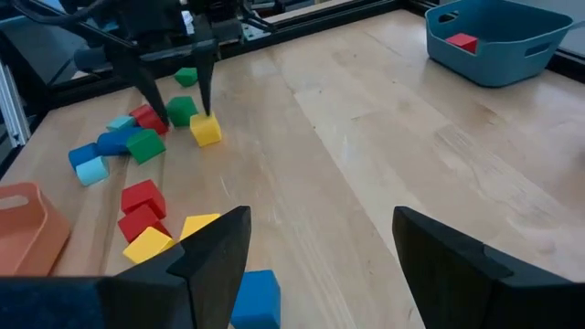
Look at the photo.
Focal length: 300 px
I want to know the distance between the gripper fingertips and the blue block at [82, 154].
385 millimeters
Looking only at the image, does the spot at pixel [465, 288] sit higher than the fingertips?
no
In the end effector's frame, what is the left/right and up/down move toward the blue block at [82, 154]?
left 280 millimeters / down 63 millimeters
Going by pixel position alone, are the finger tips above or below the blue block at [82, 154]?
below
